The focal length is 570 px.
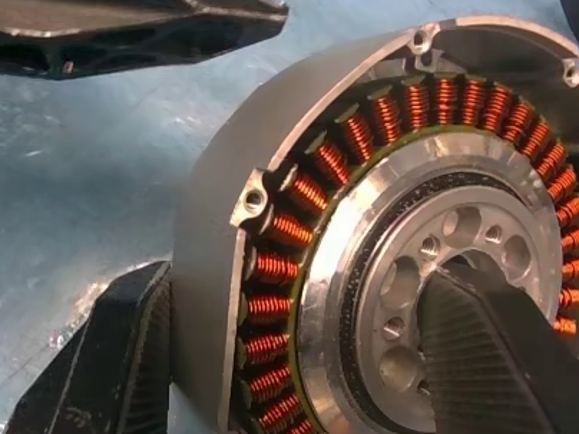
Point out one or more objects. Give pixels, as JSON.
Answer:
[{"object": "motor housing", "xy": [207, 215]}]

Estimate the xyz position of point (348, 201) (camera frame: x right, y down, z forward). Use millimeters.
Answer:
(9, -2, 92)

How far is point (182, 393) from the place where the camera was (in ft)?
0.305

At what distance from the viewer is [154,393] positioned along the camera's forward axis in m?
0.075

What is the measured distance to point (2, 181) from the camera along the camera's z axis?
15.2 cm

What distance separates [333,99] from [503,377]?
4.4cm

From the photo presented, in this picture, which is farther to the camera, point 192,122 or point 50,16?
point 192,122

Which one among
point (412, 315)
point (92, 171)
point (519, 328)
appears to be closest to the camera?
point (519, 328)

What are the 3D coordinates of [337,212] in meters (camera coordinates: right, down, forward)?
(0.007, -0.001, 0.091)

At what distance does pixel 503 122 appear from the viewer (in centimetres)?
10.5

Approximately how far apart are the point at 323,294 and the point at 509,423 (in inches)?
1.24

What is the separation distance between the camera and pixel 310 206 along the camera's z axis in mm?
90

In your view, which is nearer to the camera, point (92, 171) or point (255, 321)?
point (255, 321)

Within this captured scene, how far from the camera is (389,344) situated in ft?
0.313

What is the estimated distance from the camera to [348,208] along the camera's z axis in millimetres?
91

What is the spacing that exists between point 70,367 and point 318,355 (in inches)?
1.57

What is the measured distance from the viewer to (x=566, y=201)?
118 millimetres

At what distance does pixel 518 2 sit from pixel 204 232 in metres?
0.160
